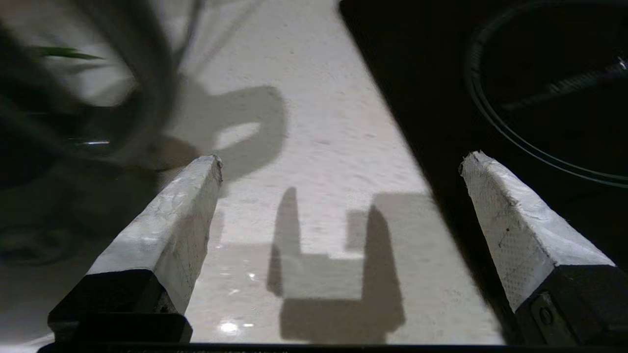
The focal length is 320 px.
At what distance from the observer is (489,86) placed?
253 millimetres

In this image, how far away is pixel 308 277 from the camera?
0.203 m

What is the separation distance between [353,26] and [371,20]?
0.018 m

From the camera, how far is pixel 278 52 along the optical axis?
0.309 m

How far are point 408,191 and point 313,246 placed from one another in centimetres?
7.6

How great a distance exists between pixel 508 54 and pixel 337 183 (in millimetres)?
184

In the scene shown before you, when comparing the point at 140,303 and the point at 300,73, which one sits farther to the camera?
the point at 300,73

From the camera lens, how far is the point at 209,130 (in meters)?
0.276

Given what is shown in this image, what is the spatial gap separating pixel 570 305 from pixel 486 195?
1.85 inches

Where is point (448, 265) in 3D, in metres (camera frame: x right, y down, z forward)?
(0.081, 0.052, 0.194)

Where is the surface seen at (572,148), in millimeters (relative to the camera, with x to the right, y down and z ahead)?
(177, -22, 217)

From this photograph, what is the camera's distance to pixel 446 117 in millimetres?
244

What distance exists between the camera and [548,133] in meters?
0.225

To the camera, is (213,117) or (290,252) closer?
(290,252)

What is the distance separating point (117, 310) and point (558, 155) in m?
0.260

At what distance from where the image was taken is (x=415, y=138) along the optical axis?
0.781 feet

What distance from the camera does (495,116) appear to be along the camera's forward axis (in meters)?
0.239

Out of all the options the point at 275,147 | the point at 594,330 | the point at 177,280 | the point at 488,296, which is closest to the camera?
the point at 594,330

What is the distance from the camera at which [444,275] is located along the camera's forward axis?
0.629 ft

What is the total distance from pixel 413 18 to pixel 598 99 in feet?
0.538

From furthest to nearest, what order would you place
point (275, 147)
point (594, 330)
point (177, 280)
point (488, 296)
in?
point (275, 147)
point (488, 296)
point (177, 280)
point (594, 330)

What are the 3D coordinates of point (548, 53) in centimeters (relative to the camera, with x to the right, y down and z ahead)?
(19.3, -10.5, 26.1)

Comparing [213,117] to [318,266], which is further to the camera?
[213,117]
